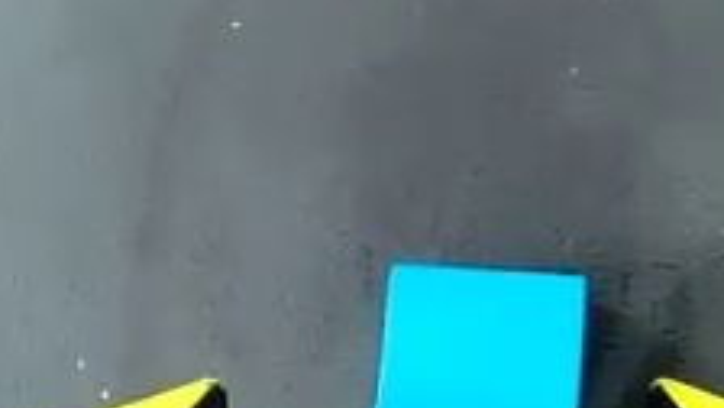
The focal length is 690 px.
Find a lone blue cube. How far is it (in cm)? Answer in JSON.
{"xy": [483, 367], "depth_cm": 9.4}
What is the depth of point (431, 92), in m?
0.142
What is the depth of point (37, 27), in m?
0.169
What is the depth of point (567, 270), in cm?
12.7
